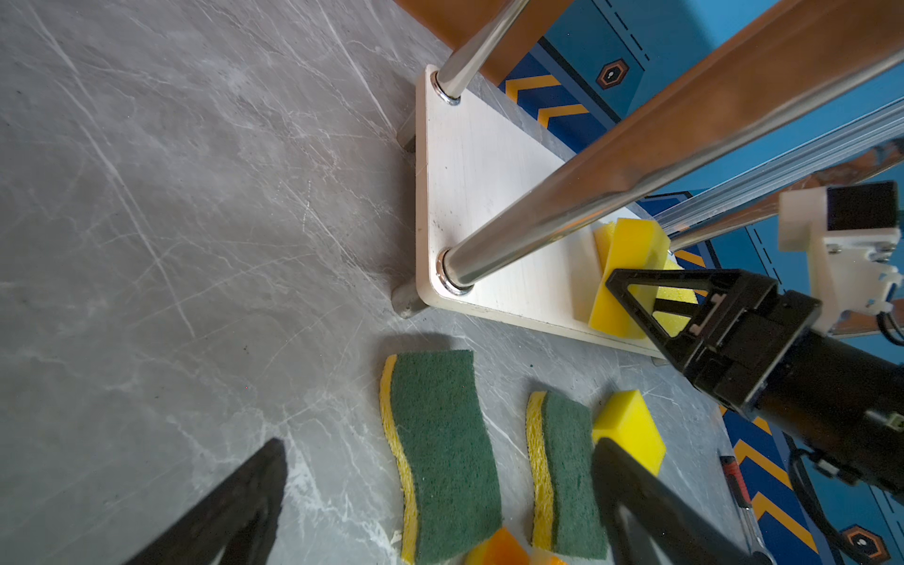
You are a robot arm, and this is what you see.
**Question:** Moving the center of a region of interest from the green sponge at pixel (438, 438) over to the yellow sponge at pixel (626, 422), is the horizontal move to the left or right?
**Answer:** Right.

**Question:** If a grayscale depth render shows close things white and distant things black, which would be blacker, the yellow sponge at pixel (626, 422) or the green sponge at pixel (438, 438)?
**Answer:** The yellow sponge.

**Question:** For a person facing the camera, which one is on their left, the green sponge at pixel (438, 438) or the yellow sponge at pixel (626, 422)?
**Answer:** The yellow sponge.

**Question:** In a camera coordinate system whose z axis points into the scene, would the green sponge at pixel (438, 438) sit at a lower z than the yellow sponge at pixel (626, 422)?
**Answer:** Yes.

